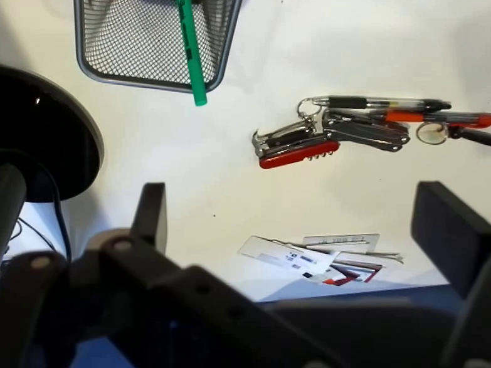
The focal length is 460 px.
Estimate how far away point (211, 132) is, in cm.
50.2
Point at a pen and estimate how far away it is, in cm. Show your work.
Pixel: (349, 102)
Opposite edges: (311, 101), (451, 106)
Apparent size = sqrt((451 - 311)^2 + (106 - 101)^2) = 140 px
Physical size ≈ 13.9 cm
Depth = focal length * physical size / apparent size = 460 * 13.9 / 140 = 45.7 cm
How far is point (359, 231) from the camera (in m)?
0.636
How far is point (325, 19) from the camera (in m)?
0.401
